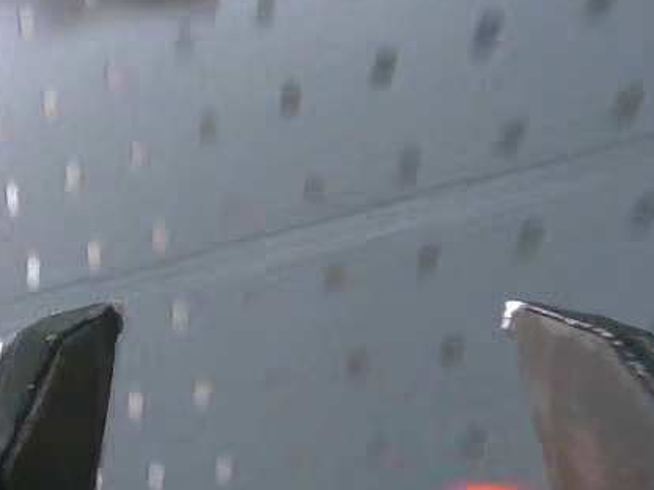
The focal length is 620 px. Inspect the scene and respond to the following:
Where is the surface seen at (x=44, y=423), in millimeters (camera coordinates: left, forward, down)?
(33, 68, 21)

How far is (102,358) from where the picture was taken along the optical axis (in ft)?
0.29

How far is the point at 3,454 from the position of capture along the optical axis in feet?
0.20

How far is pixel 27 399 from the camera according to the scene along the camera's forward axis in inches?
2.64

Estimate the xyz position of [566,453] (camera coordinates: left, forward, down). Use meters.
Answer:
(-0.034, 0.089, 0.029)

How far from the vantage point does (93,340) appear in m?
0.09

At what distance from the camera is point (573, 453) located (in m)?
0.09

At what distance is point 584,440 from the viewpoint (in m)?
0.09

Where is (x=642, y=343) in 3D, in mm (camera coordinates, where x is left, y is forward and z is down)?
(-40, 82, 13)

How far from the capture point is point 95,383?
0.09 m

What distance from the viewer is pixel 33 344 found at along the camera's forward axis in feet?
0.25

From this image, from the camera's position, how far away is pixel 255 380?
7.12 inches
